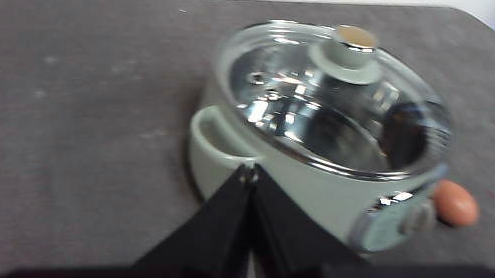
If the egg at (456,206) were shoved to the left across the picture, would it head toward the edge or the middle?
1) the middle 2) the edge

1

The egg at (456,206) sits toward which compass direction, west or east, if this photo was taken with the camera level and looking south?
1) west 2) east

1

In pixel coordinates where y counts downward from the top row, which of the egg at (456,206) or the lid has the smaller y value?
1) the lid 2) the egg

1

A scanner reads this picture one horizontal line at a time, beginning with the top line. Which of the lid or the egg at (456,206) does it reach first?
1) the egg 2) the lid

2

